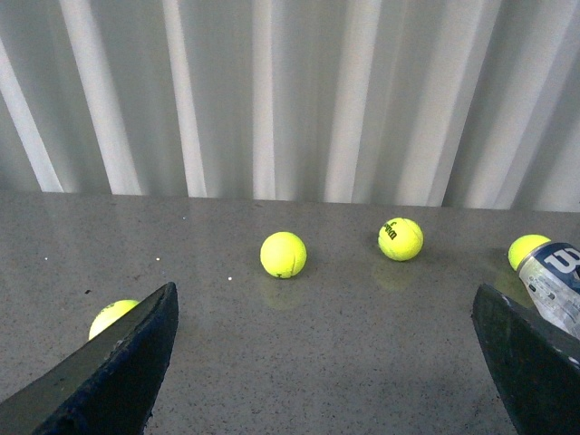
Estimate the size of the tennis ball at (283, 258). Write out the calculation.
Actual size ≈ 6.5 cm
Edges: (283, 232), (283, 277)
Size in pixels = 277 − 232 = 45 px
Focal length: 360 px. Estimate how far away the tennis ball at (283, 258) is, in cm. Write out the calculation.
Distance from the camera = focal length × actual size / size in pixels = 360 × 6.5 / 45 = 52.0 cm
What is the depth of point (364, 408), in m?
0.366
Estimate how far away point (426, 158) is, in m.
0.695
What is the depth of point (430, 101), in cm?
64.7
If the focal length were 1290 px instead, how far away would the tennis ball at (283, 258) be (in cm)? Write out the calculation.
Distance from the camera = focal length × actual size / size in pixels = 1290 × 6.5 / 45 = 186.3 cm
